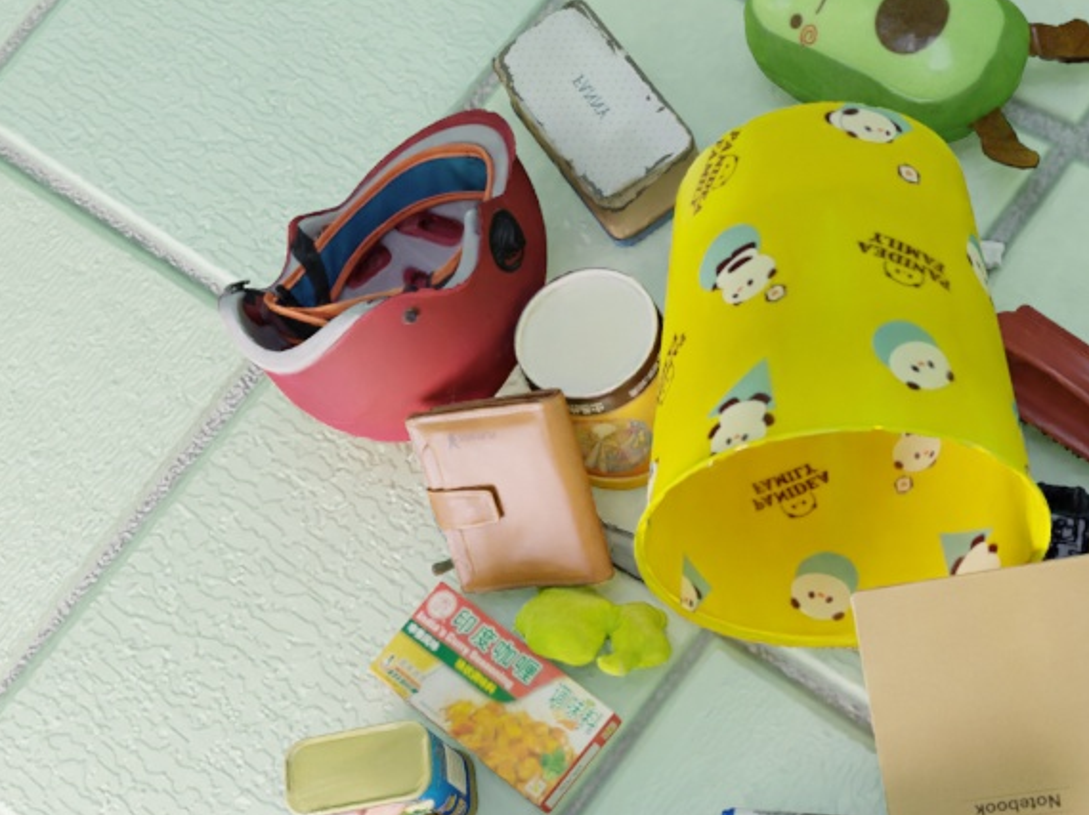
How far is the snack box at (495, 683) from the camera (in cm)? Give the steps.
Edges: (404, 624), (585, 766)
Physical size ≈ 14.8 cm
Size in the image = sqrt((585 - 404)^2 + (766 - 624)^2) = 230 px
Focal length ≈ 1750 px
Depth = focal length * physical size / size in the image = 1750 * 14.8 / 230 = 112.6 cm
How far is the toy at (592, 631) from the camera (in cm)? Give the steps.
Edges: (516, 615), (672, 651)
Physical size ≈ 10.2 cm
Size in the image = sqrt((672 - 516)^2 + (651 - 615)^2) = 160 px
Depth = focal length * physical size / size in the image = 1750 * 10.2 / 160 = 111.6 cm
